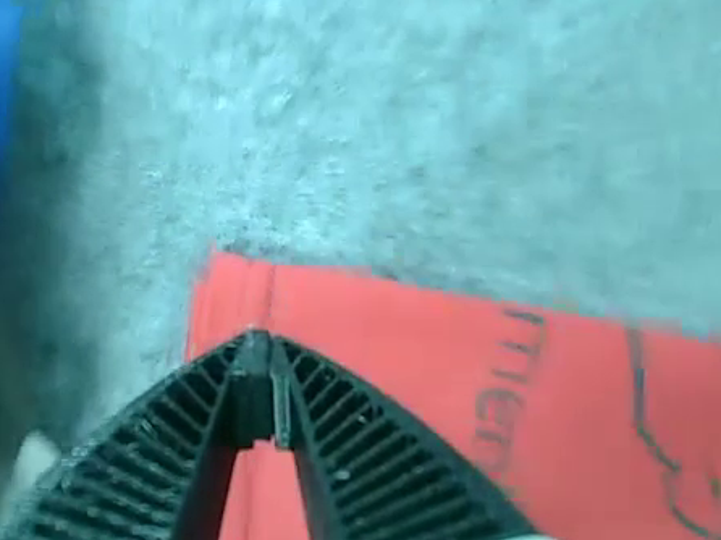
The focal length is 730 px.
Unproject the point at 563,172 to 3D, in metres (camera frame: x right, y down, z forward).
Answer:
(0.055, -0.027, 0.204)

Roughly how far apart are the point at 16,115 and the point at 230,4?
0.208 ft

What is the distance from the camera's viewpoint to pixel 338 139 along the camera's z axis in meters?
0.195

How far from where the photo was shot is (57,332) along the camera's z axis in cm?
19.5

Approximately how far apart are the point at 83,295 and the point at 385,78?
0.328 ft

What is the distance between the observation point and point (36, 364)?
196 millimetres

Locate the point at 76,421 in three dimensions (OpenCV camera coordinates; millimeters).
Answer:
(-78, 42, 199)

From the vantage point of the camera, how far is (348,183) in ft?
0.648

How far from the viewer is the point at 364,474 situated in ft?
0.306

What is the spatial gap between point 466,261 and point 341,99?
0.056m

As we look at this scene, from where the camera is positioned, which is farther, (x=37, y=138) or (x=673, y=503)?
(x=673, y=503)

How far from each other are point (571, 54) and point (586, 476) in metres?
0.114

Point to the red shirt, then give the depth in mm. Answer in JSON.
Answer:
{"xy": [531, 466], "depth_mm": 210}

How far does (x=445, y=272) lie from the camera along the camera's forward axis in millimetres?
204

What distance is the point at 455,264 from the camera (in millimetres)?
204

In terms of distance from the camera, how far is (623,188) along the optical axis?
0.677 ft

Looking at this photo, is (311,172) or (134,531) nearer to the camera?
(134,531)

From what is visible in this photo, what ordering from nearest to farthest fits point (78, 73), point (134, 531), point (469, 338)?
point (134, 531)
point (78, 73)
point (469, 338)
